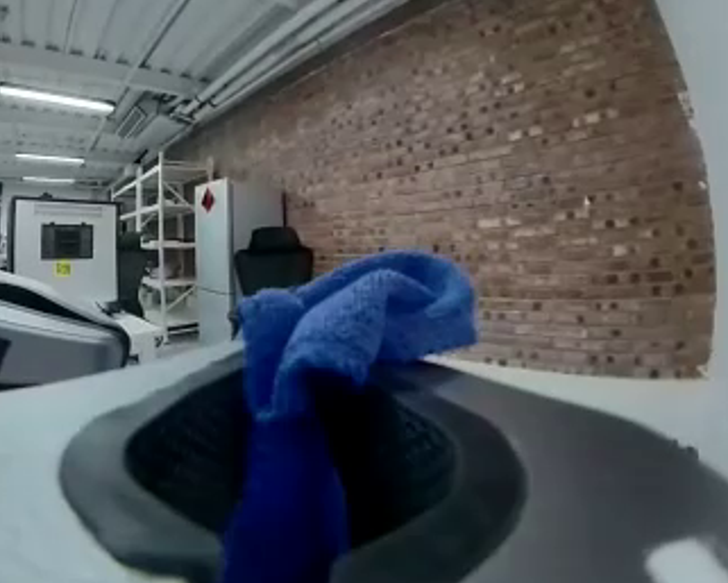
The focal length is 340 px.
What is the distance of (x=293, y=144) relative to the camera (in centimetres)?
253.9

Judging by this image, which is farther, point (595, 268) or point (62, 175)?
point (62, 175)

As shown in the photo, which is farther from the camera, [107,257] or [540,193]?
[540,193]

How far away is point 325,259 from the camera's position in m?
2.524

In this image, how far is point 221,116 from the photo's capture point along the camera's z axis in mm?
3223

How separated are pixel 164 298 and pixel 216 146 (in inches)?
70.21

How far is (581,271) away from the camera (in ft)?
4.947

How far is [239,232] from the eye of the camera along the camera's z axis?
2.341 m

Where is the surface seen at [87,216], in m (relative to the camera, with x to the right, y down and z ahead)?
(-1.049, -0.221, 1.034)

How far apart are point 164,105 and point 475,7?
11.619ft

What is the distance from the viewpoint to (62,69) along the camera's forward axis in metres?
1.887

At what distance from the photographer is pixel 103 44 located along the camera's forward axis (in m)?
1.927

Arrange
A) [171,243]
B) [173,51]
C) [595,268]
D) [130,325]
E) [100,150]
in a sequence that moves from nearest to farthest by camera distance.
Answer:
[130,325], [595,268], [173,51], [171,243], [100,150]

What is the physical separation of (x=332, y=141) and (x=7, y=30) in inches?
119.24

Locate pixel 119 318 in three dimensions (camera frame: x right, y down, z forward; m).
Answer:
(-0.940, 0.163, 1.176)

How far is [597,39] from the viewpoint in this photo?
116.9cm

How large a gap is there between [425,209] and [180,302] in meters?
2.932
